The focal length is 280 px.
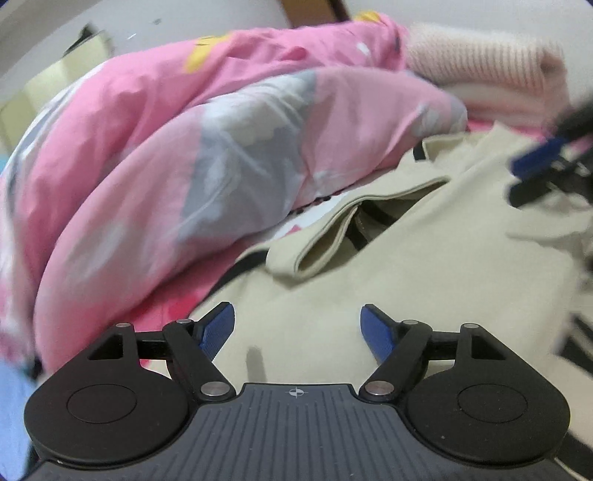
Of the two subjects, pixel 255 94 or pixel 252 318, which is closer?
pixel 252 318

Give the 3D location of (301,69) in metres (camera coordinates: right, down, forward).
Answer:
(0.006, -0.249, 0.338)

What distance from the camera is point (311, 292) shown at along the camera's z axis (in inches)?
7.60

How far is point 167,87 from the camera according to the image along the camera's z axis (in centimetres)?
28.4

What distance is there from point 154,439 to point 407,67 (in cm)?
63.8

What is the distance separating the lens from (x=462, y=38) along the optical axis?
330 mm

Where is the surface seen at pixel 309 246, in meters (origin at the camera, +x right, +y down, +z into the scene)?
(0.009, 0.002, 0.211)

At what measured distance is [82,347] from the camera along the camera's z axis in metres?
0.262

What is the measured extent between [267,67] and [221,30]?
2.313 meters

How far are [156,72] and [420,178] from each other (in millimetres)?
346

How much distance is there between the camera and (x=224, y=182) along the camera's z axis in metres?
0.286

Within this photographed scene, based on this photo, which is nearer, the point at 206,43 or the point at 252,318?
the point at 252,318

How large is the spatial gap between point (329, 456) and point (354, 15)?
224.3 cm

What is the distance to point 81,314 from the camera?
0.251 m

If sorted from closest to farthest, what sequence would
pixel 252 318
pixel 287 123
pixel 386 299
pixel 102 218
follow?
pixel 386 299 → pixel 252 318 → pixel 102 218 → pixel 287 123

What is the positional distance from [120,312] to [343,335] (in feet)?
0.943

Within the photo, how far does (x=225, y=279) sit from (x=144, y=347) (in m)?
0.172

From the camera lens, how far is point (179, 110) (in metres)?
0.301

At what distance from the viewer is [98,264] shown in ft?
0.817

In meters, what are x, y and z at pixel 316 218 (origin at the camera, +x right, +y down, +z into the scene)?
(0.022, -0.031, 0.328)

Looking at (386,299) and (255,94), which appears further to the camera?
(255,94)

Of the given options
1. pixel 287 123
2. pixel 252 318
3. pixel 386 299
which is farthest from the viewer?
pixel 287 123

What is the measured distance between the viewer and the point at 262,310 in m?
0.195
